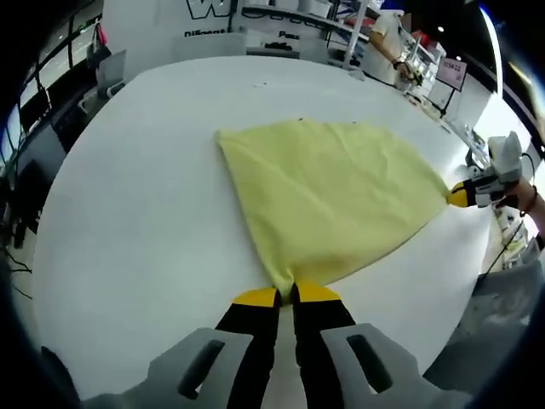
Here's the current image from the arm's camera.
<question>Is the spot at pixel column 392, row 126 less than 20 centimetres away from where the picture was taken? (yes/no)</question>
<answer>no</answer>
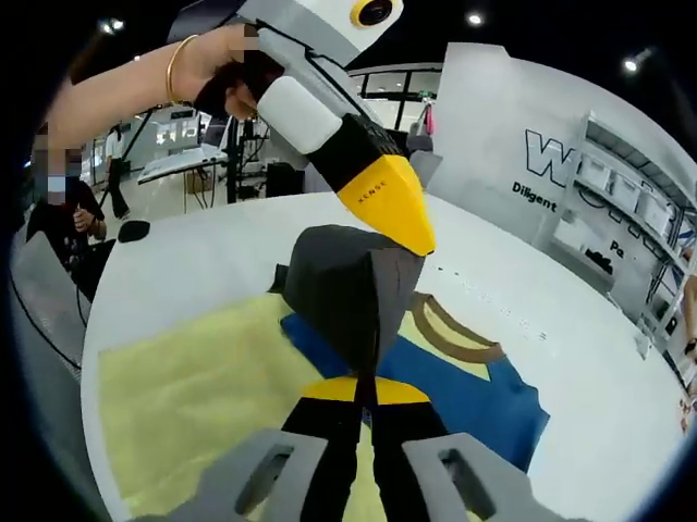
<question>Is the spot at pixel column 442, row 143 less than 100 centimetres away from where the picture was taken? (yes/no)</question>
<answer>no</answer>
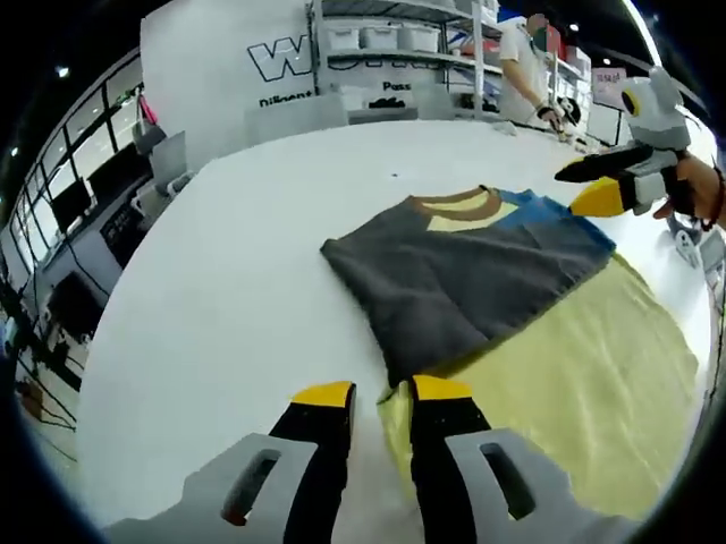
<question>Is the spot at pixel column 501, row 364 less than 20 centimetres away from where the picture was taken? (yes/no)</question>
<answer>yes</answer>
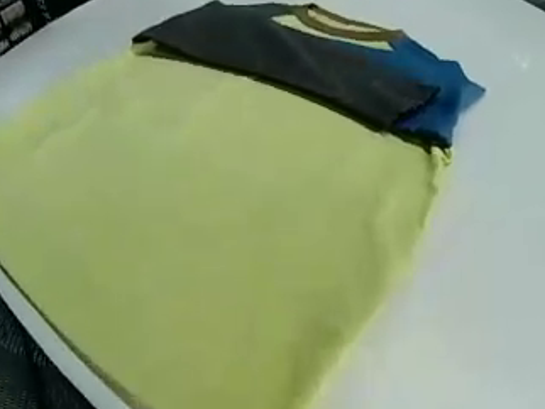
<question>Is the spot at pixel column 176, row 215 less than 9.5 centimetres away from where the picture was taken? (yes/no)</question>
<answer>no</answer>
